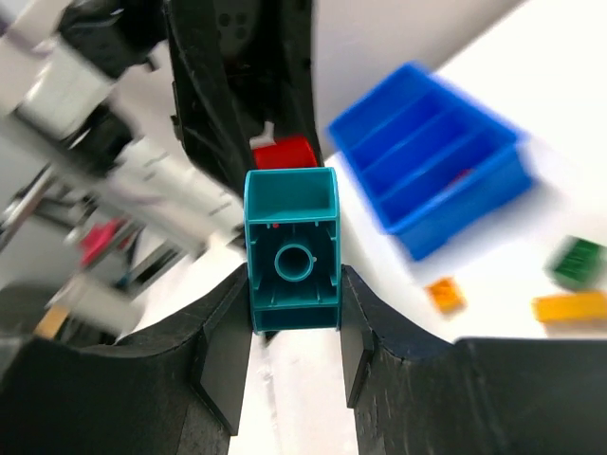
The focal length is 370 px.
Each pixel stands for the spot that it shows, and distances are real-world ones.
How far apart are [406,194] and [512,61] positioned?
329mm

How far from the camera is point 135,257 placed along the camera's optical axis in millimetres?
1213

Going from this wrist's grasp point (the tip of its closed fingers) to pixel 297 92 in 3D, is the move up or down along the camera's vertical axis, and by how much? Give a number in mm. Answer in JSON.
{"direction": "up", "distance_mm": 96}

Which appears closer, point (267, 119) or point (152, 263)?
point (267, 119)

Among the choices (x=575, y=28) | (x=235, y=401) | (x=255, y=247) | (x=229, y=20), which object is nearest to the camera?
(x=235, y=401)

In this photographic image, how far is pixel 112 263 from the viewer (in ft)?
7.481

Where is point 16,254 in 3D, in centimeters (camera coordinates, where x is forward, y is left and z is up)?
(239.7, 192.4, -19.3)

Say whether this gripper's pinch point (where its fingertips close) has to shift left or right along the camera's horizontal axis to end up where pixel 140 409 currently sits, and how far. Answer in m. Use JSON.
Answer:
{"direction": "left", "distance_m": 0.019}

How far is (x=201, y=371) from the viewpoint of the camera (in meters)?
0.072

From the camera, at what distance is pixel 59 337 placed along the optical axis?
7.372ft

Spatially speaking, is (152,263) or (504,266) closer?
(504,266)

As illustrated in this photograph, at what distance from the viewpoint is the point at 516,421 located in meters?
0.029

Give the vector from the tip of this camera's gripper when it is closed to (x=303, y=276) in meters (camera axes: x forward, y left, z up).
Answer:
(-0.024, -0.003, 0.002)

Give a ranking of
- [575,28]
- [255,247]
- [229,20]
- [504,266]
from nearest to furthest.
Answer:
1. [255,247]
2. [229,20]
3. [504,266]
4. [575,28]

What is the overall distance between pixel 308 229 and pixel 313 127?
4.17 inches

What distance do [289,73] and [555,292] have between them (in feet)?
1.176

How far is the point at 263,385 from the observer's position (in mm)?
564

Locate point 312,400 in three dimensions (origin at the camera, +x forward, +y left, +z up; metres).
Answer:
(0.490, -0.001, -0.233)

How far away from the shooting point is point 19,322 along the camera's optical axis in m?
2.302

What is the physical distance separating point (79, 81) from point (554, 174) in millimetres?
547

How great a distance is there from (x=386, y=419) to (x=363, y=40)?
2.652ft

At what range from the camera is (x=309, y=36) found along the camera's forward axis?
21.4cm

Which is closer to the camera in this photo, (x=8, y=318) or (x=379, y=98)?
(x=379, y=98)

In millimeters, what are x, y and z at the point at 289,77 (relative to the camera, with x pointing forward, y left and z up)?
(213, 13, 85)

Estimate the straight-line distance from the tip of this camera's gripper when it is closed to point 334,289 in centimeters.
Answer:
2.3

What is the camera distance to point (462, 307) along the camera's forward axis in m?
0.442

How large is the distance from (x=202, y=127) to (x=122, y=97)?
0.610m
